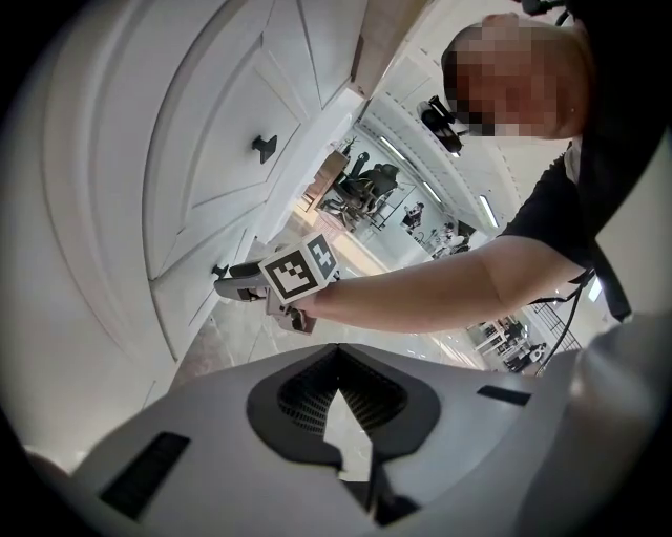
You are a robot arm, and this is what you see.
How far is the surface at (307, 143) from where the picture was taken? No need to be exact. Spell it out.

two feet

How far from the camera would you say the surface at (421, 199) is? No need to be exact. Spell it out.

nineteen feet

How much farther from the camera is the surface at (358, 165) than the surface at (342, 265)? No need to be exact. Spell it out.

three feet

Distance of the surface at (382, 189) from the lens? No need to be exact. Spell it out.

seven feet

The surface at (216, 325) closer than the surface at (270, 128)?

nope

